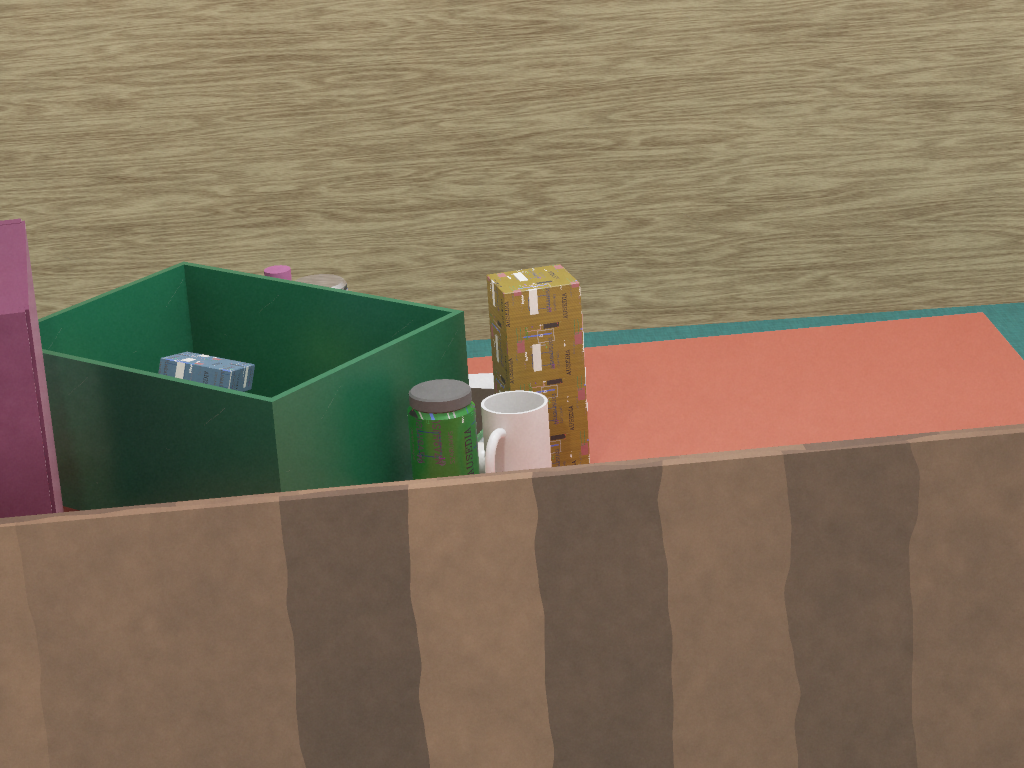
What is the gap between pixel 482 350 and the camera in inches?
206.84

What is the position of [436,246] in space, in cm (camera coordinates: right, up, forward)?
(-15.5, 28.2, 524.7)

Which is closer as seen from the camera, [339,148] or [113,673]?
[113,673]

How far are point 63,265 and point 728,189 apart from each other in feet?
4.499

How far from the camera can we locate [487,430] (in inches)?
100.80

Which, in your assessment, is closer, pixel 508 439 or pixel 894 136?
pixel 508 439

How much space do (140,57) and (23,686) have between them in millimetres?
3070

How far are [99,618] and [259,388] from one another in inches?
28.54

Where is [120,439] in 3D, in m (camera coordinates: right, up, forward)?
(-0.396, -0.056, 2.580)

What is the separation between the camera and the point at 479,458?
8.631 feet

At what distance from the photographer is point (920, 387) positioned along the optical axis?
284.5 cm

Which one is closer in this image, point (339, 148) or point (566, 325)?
point (566, 325)

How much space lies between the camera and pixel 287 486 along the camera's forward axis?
2.468 metres

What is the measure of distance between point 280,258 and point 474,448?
8.992 ft

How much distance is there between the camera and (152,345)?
112.29 inches

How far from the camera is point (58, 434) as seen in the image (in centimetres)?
263.7

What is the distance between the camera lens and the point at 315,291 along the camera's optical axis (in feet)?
9.060
